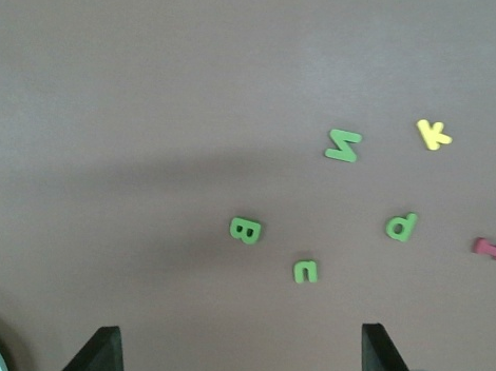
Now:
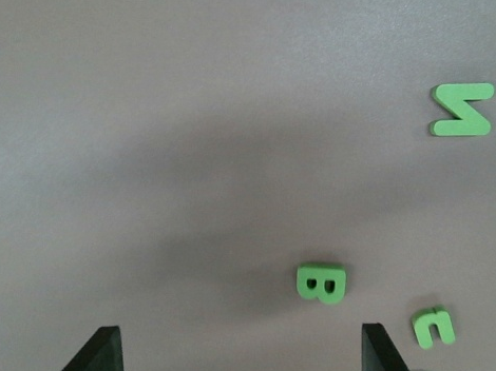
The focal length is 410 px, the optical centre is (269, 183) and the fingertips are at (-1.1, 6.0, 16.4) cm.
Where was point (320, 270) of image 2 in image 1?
[246, 221]
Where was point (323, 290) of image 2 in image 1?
[245, 234]
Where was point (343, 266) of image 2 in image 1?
[260, 222]
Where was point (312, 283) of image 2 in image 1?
[240, 228]
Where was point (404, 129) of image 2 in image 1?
[310, 149]
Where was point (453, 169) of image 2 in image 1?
[333, 178]
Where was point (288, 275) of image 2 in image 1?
[226, 223]
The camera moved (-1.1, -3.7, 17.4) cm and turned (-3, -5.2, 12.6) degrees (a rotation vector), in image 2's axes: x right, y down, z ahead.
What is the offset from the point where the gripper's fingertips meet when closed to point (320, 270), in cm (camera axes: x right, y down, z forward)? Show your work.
Match in image 1: (246, 221)
Lens distortion: small
Without the rotation = (246, 221) rotated by (3, 5.2, -12.6) degrees = (289, 200)
Shift in y = 200 - 270 = -70 px
Pixels from centre = 200 - 183 = 17 px
Depth = (focal length * move down - pixels from centre * move ahead) / shift = (410 * (-3.7) - 17 * 17.4) / (-70) = (-1517 - 295.8) / (-70) = -1812.8 / (-70) = 25.9 cm
Right of the camera = (x - centre x) * depth / focal length = (320 - 269) * 25.9 / 410 = 3.2 cm
Down from the camera = (y - centre y) * depth / focal length = (270 - 183) * 25.9 / 410 = 5.5 cm
From the fingertips = (right, down, depth) - fingertips = (3.2, 5.5, 25.9) - (-1.1, 6.0, 16.4) = (4.3, -0.5, 9.5) cm
Is that point where the fingertips would close? no
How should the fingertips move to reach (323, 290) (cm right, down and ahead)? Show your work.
Match in image 1: (245, 234)
Lens distortion: small
Without the rotation = (245, 234) rotated by (3, 5.2, -12.6) degrees = (291, 212)
Shift in y = 212 - 290 = -78 px
Pixels from centre = 212 - 183 = 29 px
Depth = (focal length * move down - pixels from centre * move ahead) / shift = (410 * (-3.7) - 29 * 17.4) / (-78) = (-1517 - 504.6) / (-78) = -2021.6 / (-78) = 25.9 cm
Right of the camera = (x - centre x) * depth / focal length = (323 - 269) * 25.9 / 410 = 3.4 cm
Down from the camera = (y - centre y) * depth / focal length = (290 - 183) * 25.9 / 410 = 6.8 cm
From the fingertips = (right, down, depth) - fingertips = (3.4, 6.8, 25.9) - (-1.1, 6.0, 16.4) = (4.5, 0.8, 9.5) cm
Is that point where the fingertips would close? no
